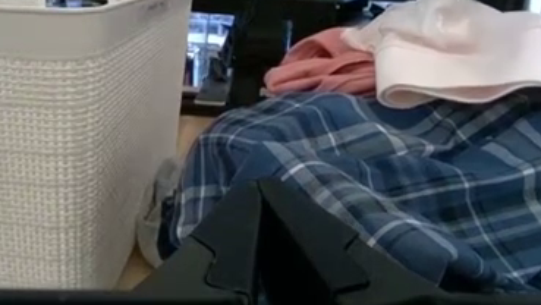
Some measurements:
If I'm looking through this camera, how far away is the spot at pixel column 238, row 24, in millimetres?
713
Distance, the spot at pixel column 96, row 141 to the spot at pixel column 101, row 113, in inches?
0.7
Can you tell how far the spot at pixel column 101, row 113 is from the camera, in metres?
0.260
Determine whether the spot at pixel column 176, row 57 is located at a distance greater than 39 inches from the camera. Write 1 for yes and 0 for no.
0
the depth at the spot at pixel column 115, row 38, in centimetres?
25.8
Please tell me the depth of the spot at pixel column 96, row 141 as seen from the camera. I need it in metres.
0.264
